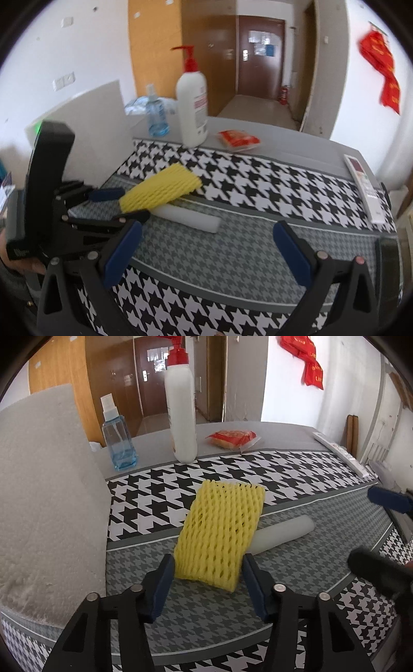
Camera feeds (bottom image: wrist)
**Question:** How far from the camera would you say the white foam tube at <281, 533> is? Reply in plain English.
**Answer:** The white foam tube at <281, 533> appears at a camera distance of 139 mm.

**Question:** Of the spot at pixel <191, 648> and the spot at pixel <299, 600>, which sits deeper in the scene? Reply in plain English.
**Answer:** Of the spot at pixel <191, 648> and the spot at pixel <299, 600>, the more remote from the camera is the spot at pixel <191, 648>.

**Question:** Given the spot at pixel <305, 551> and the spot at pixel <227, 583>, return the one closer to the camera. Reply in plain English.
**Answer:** Between the spot at pixel <305, 551> and the spot at pixel <227, 583>, the lens is nearest to the spot at pixel <227, 583>.

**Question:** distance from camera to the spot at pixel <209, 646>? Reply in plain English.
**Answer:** From where the picture was taken, the spot at pixel <209, 646> is about 88 mm away.

